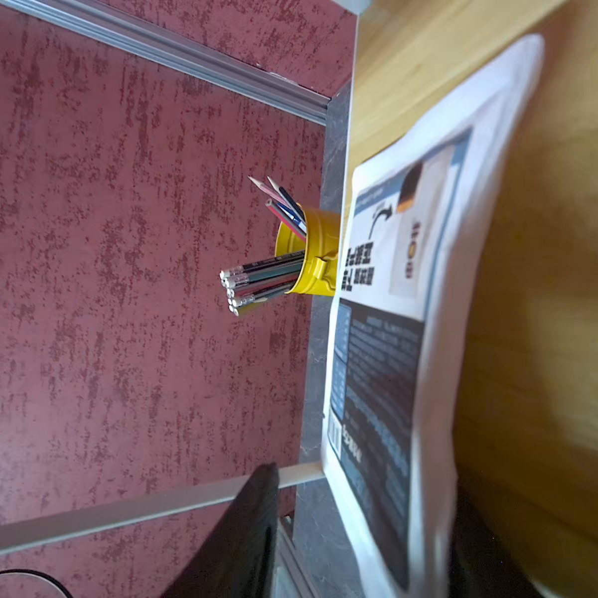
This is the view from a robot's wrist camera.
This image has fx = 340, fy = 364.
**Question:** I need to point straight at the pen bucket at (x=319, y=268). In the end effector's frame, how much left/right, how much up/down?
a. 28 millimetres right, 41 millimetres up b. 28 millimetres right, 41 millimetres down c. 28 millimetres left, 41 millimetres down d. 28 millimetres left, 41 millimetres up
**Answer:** c

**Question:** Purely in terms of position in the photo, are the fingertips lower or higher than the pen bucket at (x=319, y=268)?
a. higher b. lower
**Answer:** b

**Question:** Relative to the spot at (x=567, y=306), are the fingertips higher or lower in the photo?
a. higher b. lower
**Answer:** b

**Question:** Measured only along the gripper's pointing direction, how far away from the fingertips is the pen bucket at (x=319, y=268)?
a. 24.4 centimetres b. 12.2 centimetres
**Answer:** a

